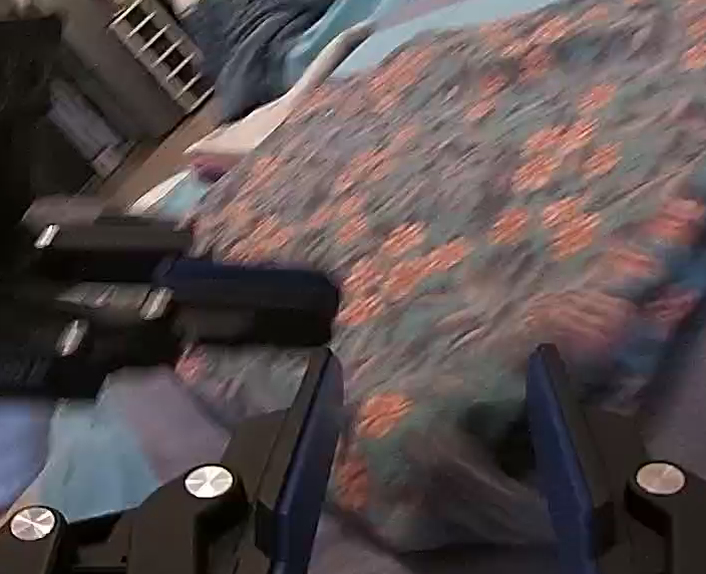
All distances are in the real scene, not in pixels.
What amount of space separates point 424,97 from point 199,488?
35.0 cm

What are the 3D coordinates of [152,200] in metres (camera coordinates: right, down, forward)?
(-0.421, -0.171, 1.236)

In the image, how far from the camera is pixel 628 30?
264mm

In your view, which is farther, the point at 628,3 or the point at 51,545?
the point at 628,3

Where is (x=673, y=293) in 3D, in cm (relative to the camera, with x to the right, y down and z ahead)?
(9.2, 0.4, 16.2)

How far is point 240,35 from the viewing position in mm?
1183

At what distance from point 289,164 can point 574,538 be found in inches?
16.88

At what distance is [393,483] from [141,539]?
11.0 centimetres

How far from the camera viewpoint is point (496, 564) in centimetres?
15.8

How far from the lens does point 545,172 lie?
0.24 m

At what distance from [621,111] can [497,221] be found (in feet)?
0.23

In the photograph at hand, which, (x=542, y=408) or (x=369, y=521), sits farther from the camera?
(x=369, y=521)

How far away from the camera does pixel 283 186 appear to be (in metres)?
0.45

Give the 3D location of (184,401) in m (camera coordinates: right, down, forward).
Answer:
(-0.094, 0.065, 0.331)

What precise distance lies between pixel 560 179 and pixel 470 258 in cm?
4.8

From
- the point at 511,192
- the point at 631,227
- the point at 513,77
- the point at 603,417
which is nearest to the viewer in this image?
the point at 603,417

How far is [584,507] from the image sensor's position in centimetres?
7.6

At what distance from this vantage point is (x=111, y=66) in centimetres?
445.2

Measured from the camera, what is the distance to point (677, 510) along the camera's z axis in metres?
0.07

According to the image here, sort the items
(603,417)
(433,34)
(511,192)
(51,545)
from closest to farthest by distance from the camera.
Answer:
(51,545), (603,417), (511,192), (433,34)

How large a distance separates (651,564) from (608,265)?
0.12 meters

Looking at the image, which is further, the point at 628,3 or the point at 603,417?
the point at 628,3

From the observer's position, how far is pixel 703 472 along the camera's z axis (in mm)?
133
